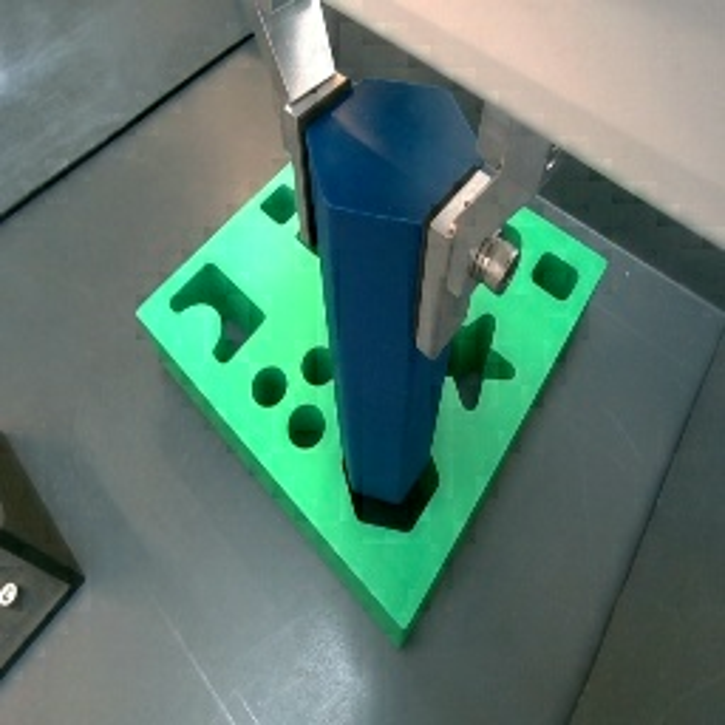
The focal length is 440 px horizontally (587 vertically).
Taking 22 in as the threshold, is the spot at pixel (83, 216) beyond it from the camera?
no
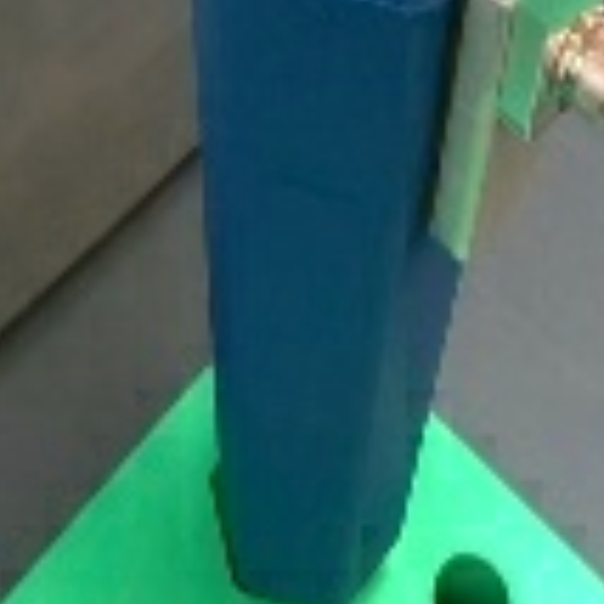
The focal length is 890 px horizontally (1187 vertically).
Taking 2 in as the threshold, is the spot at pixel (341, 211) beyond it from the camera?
yes
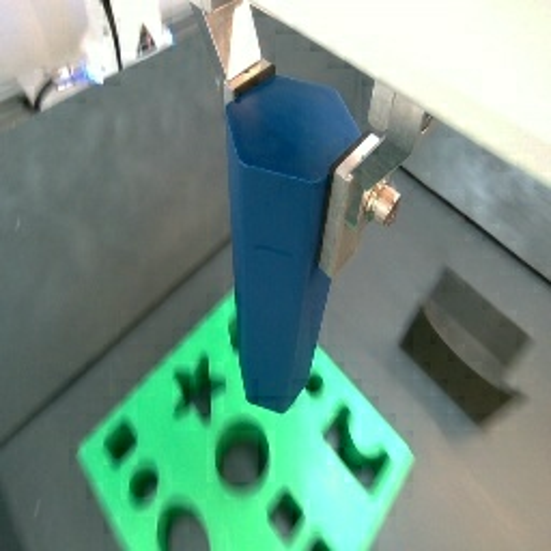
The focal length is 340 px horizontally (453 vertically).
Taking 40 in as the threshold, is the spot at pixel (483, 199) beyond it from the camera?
no
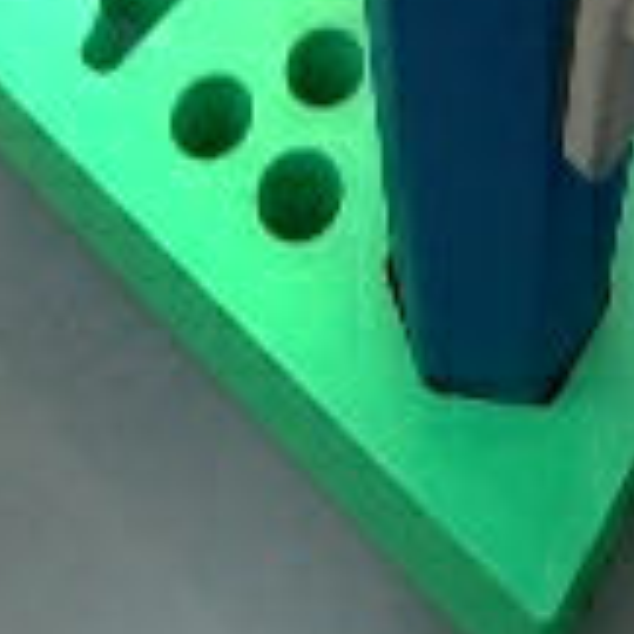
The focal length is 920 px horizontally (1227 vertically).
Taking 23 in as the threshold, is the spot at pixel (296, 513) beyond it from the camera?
no
